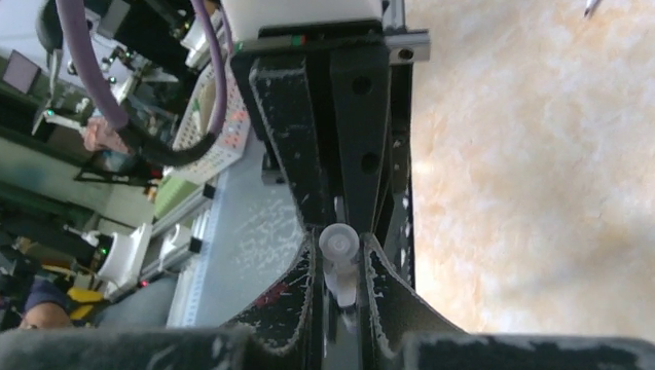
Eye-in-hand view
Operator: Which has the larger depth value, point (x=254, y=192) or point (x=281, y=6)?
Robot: Point (x=254, y=192)
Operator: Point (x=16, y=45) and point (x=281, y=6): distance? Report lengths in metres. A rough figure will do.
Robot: 4.02 m
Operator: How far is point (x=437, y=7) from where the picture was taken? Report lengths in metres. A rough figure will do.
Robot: 0.57 m
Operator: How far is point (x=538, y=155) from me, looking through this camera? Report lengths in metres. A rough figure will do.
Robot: 0.36 m
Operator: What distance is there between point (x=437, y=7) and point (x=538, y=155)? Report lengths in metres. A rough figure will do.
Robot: 0.30 m
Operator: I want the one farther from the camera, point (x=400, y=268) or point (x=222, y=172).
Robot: Point (x=222, y=172)
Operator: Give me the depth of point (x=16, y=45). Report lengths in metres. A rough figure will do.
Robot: 3.36 m
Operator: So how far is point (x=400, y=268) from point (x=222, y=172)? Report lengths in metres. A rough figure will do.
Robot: 0.59 m
